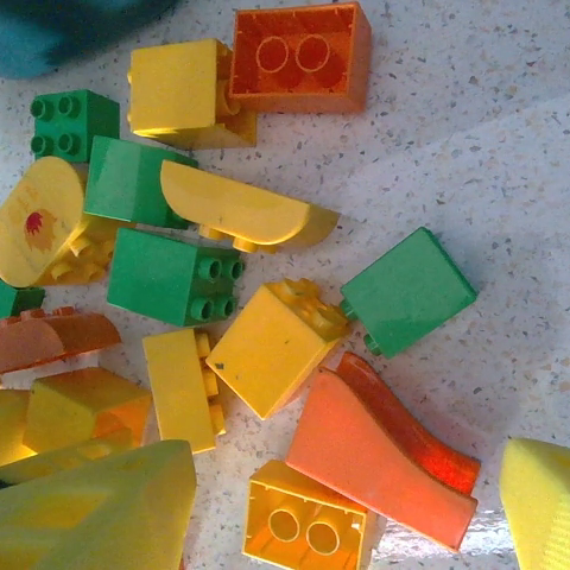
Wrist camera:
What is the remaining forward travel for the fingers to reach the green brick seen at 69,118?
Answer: 149 mm
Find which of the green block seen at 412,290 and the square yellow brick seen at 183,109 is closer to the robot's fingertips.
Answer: the green block
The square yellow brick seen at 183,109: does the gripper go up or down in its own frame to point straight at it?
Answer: up
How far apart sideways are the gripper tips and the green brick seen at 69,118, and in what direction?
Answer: left by 122 mm
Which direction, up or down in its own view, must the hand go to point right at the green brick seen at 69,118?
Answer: up
